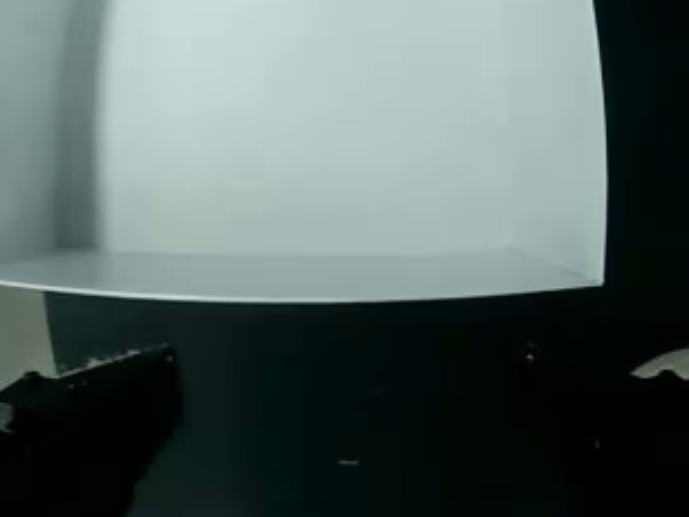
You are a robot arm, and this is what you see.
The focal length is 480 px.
distance from camera to the spot at pixel <79, 166> ... 33.9 centimeters
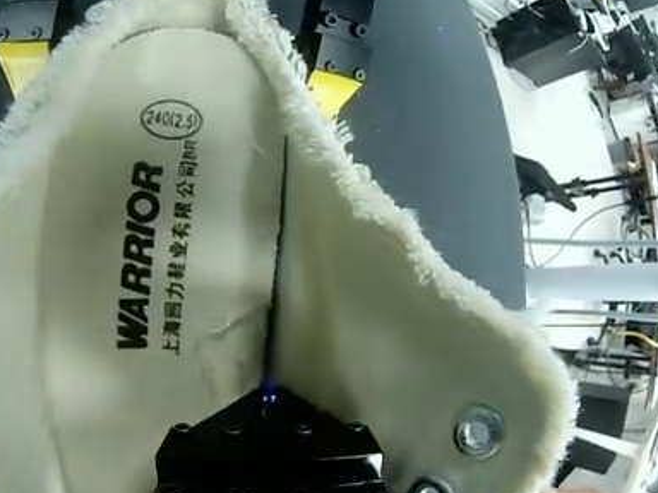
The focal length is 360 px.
distance from camera to the spot at pixel <100, 16> ... 6.2 centimeters
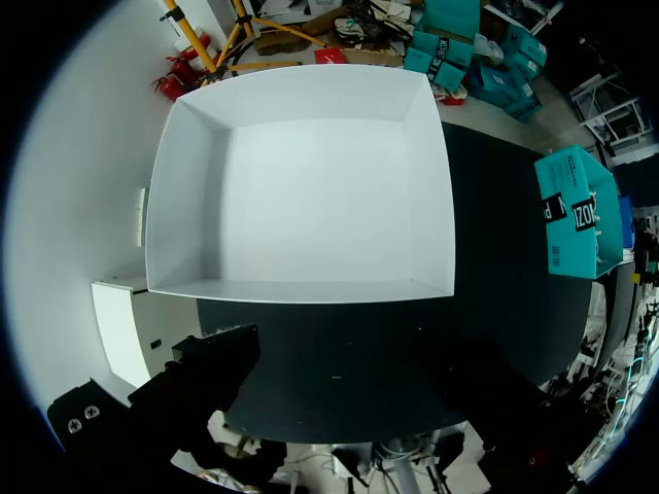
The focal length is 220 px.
distance from camera to the spot at pixel <331, 432> ... 35.0 centimeters
